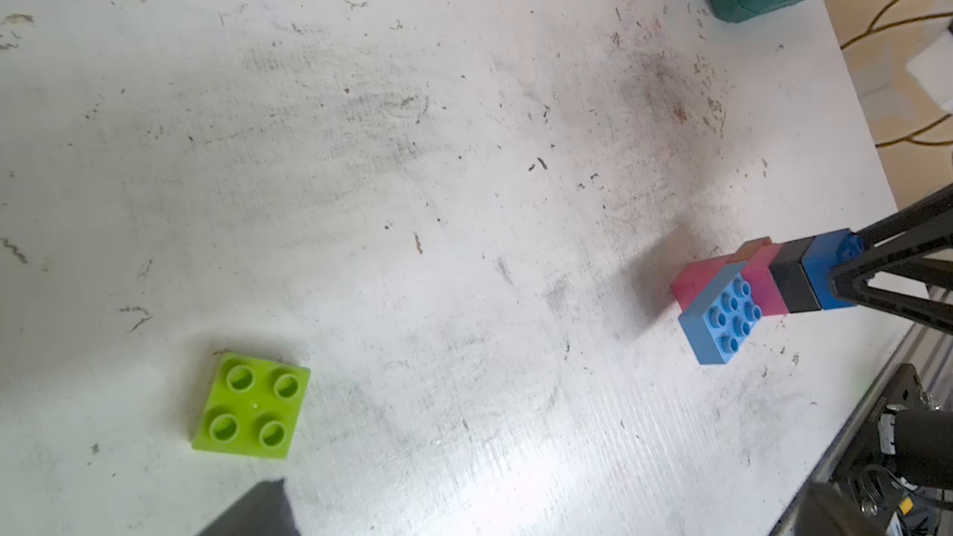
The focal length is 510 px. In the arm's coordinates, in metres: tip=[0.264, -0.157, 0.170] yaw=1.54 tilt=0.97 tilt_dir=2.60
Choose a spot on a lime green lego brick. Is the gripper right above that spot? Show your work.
Lime green lego brick: pixel (250, 416)
Where the gripper would land: (328, 454)
Gap right in the image ≈ -0.035 m
Gap up in the image ≈ 0.015 m
Image right, in the arm's axes = (cos(yaw), sin(yaw)) = (cos(1.54), sin(1.54)) = (0.031, 1.000)
Image up, in the arm's axes = (-sin(yaw), cos(yaw)) = (-1.000, 0.031)
Move = gap right * image right + gap up * image up = -0.035 * (0.031, 1.000) + 0.015 * (-1.000, 0.031) = (-0.016, -0.035) m
Goal = tip + move = (0.264, -0.157) + (-0.016, -0.035) = (0.248, -0.192) m
Length of the move = sqrt((-0.016)^2 + (-0.035)^2) = 0.038 m
Lined up (within 0.02 m)? 0.038 >= 0.02, so no
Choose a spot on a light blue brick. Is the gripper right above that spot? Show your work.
Light blue brick: pixel (721, 318)
Where the gripper would land: (328, 454)
Gap right in the image ≈ 0.203 m
Gap up in the image ≈ 0.065 m
Image right, in the arm's axes = (cos(yaw), sin(yaw)) = (cos(1.54), sin(1.54)) = (0.031, 1.000)
Image up, in the arm's axes = (-sin(yaw), cos(yaw)) = (-1.000, 0.031)
Move = gap right * image right + gap up * image up = 0.203 * (0.031, 1.000) + 0.065 * (-1.000, 0.031) = (-0.059, 0.205) m
Goal = tip + move = (0.264, -0.157) + (-0.059, 0.205) = (0.205, 0.048) m
Length of the move = sqrt((-0.059)^2 + 0.205^2) = 0.213 m
Lined up (within 0.02 m)? 0.213 >= 0.02, so no
